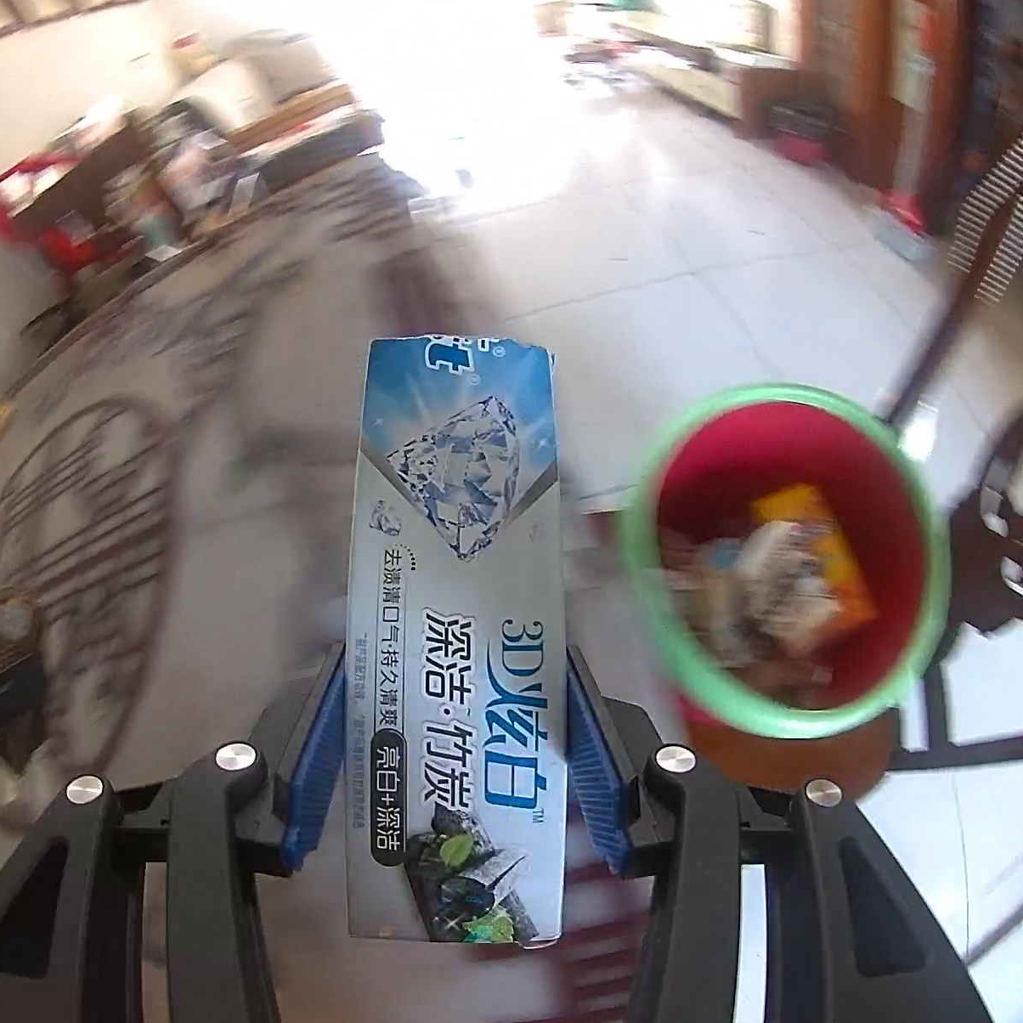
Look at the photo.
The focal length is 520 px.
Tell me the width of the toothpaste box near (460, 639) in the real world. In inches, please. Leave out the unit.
1.8
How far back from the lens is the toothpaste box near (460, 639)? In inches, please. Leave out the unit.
4.2
